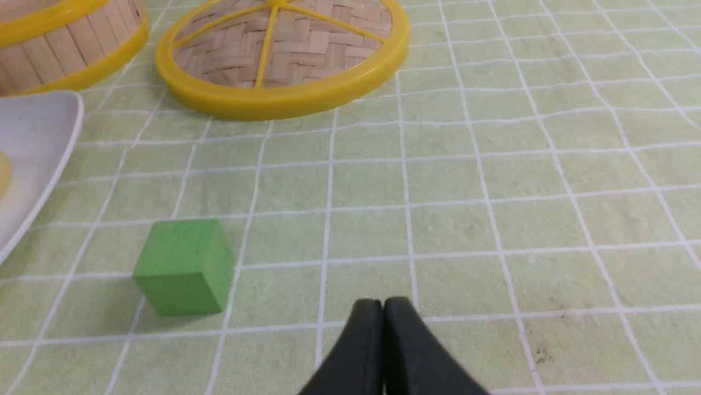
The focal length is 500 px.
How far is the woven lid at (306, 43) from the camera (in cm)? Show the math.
Physical span ≈ 17.9 cm
Opposite edges: (174, 43), (380, 43)
Span in the image = 380 - 174 = 206 px
Depth = focal length * physical span / span in the image = 500 * 17.9 / 206 = 43.4 cm
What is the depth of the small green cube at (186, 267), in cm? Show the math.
Physical span ≈ 5.0 cm
Opposite edges: (135, 267), (233, 267)
Span in the image = 233 - 135 = 98 px
Depth = focal length * physical span / span in the image = 500 * 5.0 / 98 = 25.5 cm
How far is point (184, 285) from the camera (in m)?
0.241
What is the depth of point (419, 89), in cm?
38.8
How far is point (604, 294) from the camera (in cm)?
24.6
